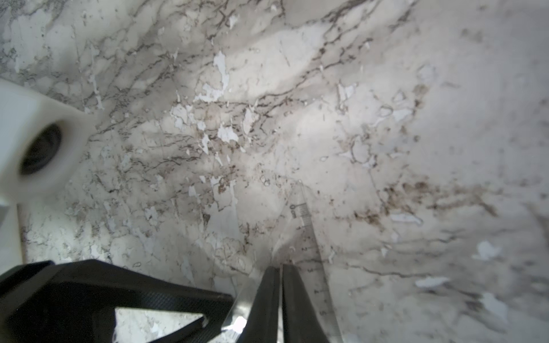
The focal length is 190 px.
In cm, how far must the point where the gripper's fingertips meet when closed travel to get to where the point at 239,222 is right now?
3.4

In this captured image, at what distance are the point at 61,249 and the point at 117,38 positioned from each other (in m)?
0.172

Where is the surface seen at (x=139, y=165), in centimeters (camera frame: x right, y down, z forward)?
(-9.2, -0.3, 12.9)

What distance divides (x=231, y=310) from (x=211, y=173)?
0.072 meters

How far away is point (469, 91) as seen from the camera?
70mm

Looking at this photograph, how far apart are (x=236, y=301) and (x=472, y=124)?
0.134 metres

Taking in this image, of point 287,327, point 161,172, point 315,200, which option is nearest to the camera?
point 287,327

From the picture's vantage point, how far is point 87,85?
141 mm

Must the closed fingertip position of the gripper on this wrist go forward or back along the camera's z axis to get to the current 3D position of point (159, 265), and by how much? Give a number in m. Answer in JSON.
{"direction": "forward", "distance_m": 0.034}

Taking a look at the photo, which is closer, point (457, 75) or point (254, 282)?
point (457, 75)

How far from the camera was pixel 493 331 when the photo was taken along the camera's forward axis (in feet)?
0.238

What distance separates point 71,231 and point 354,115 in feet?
0.755

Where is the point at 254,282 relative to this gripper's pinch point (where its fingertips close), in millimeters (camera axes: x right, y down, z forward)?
(-13, 7, 10)

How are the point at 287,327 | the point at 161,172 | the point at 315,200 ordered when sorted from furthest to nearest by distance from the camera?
the point at 161,172 → the point at 315,200 → the point at 287,327

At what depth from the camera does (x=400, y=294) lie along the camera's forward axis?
0.082 metres

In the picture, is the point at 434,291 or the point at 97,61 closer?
the point at 434,291

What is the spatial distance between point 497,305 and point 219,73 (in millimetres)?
152

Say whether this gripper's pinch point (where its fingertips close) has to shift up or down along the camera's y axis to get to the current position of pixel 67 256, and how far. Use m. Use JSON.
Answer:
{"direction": "down", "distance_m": 0.019}

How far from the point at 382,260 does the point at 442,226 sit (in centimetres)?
2.6

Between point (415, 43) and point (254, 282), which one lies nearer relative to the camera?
point (415, 43)

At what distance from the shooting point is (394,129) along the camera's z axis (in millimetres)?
79

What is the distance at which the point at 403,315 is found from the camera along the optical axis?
0.271 ft

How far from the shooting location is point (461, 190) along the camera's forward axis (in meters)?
0.073

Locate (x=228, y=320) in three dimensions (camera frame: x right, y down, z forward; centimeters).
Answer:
(-2.7, 7.8, 10.7)

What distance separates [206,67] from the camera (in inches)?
4.20

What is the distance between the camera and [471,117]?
0.071 m

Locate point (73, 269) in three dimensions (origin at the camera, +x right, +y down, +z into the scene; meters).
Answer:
(-0.093, 0.042, 0.088)
